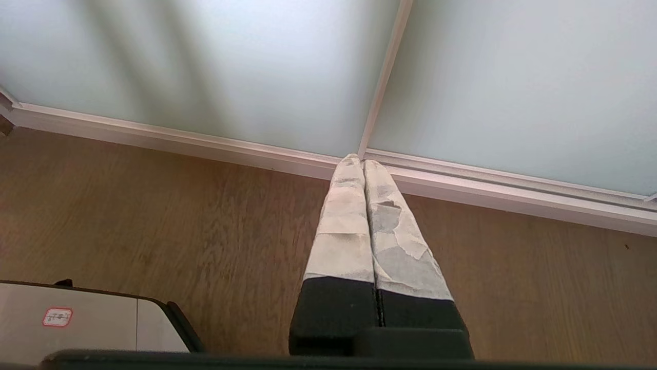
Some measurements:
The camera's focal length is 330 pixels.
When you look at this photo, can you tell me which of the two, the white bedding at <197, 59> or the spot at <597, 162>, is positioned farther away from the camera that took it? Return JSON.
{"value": null}
Camera-to-spot at <120, 179> range? Answer in metres. Return JSON.
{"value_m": 0.807}
Give me the depth of the door at <231, 67>. Answer in metres. Return JSON.
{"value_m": 0.577}
Depth estimate for the spot at <587, 188>, please. Answer in metres. Return JSON.
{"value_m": 0.783}
